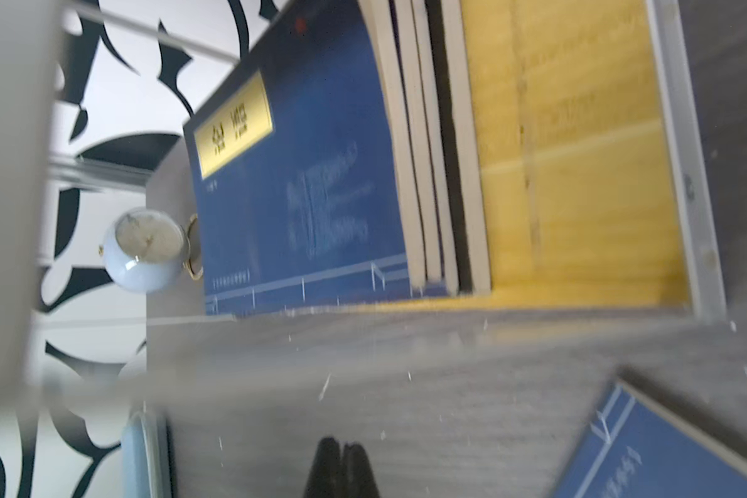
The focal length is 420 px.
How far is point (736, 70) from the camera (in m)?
0.152
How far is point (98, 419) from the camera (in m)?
0.639
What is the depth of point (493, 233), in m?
0.181
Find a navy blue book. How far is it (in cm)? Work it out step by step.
Pixel: (299, 134)
Endpoints: (290, 1), (326, 305)
Span in pixels = √((326 - 290)² + (305 - 1)²) = 306 px
Real span ≈ 14.2 cm
Depth = focal length · real span / span in pixels = 420 · 14.2 / 306 = 19.5 cm
